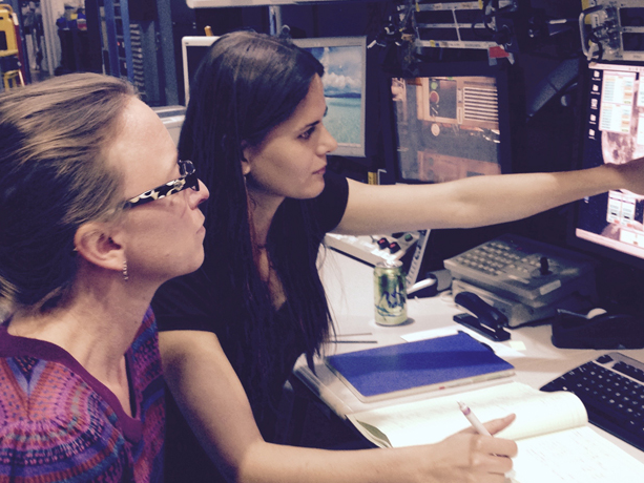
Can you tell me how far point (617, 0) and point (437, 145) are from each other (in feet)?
2.24

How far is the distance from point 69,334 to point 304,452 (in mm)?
373

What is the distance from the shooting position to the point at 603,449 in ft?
3.52

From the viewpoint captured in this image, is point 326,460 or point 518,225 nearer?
point 326,460

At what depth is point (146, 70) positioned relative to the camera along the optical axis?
5.32m

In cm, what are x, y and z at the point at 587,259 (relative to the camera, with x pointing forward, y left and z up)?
(169, -59, -4)

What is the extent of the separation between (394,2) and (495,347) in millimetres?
1130

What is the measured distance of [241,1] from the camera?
2620mm

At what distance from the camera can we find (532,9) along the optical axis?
1728 millimetres

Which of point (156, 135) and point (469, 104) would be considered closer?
point (156, 135)

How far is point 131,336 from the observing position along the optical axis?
1.08m

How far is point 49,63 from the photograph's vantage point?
615 inches

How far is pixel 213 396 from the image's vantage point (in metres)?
1.17

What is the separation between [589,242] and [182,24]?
3.05 metres

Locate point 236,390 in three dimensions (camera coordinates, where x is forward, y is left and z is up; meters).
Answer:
(1.18, 0.13, -0.22)

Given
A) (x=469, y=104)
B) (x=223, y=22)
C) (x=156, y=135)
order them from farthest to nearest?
(x=223, y=22) → (x=469, y=104) → (x=156, y=135)

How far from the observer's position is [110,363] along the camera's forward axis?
1046 mm

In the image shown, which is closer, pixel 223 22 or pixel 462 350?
pixel 462 350

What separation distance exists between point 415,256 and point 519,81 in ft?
1.63

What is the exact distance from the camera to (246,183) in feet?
4.67

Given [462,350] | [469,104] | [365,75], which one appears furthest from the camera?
[365,75]

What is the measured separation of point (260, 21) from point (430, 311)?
65.8 inches

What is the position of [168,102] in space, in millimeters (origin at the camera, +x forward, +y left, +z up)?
(5377, 1040, 951)
